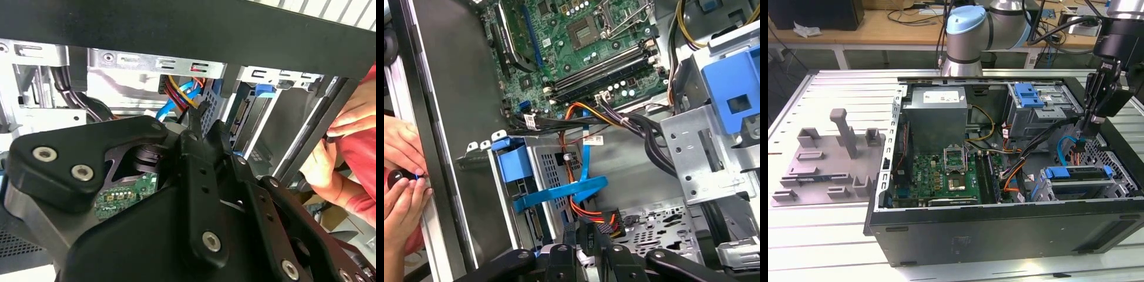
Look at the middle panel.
The distance from the camera to the point at (x=532, y=21) minus the distance to the point at (x=740, y=246) comes out to 22 centimeters.
For the point at (x=705, y=192) versus the point at (x=624, y=150), closer to the camera is the point at (x=705, y=192).
Of the point at (x=683, y=13) and the point at (x=419, y=118), the one sitting further away is the point at (x=683, y=13).
